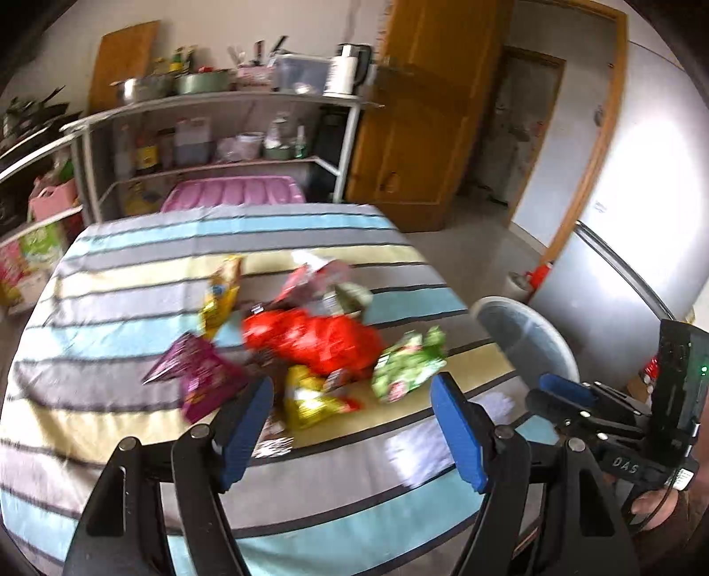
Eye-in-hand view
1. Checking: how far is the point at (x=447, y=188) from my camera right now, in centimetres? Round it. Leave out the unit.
152
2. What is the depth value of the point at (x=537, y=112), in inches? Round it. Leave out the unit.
87
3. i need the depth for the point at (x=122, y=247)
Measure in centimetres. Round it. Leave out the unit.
29
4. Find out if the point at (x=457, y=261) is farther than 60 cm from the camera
yes
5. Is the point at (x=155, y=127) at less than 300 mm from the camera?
no
